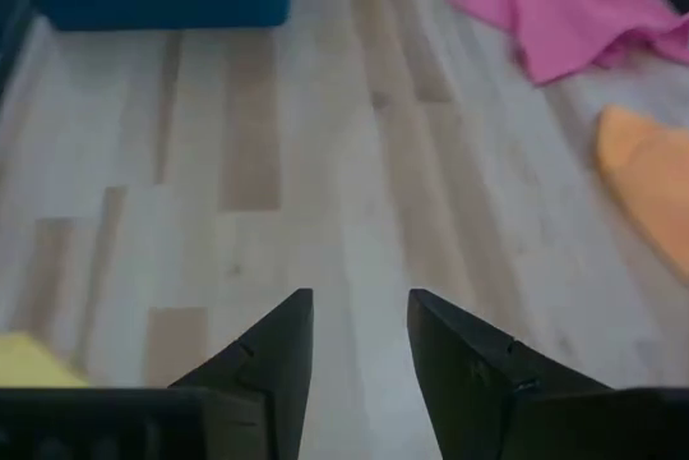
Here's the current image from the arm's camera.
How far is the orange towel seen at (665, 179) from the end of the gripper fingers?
338 millimetres
